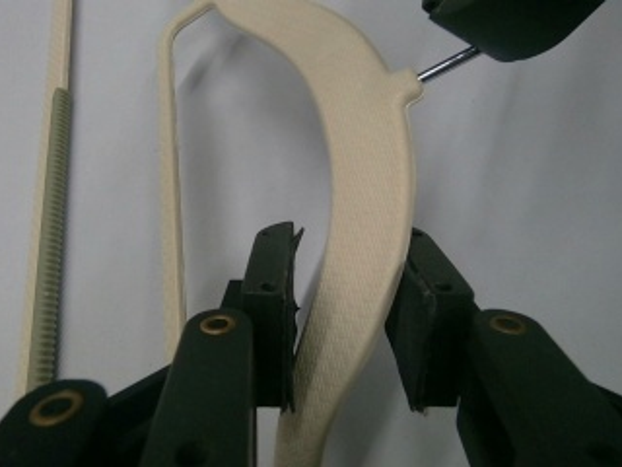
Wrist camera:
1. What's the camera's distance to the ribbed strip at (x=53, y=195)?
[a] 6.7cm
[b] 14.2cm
b
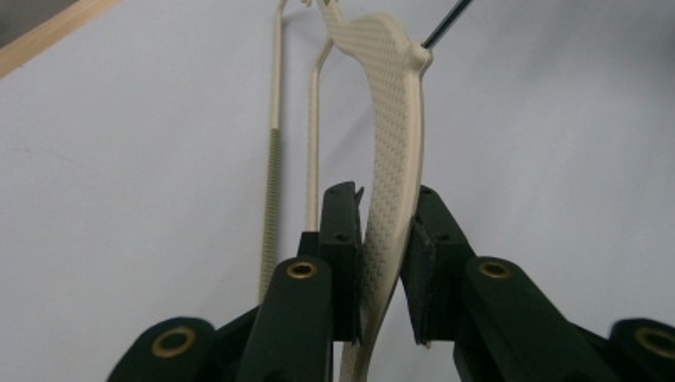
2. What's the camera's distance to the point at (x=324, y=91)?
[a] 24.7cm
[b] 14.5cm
a
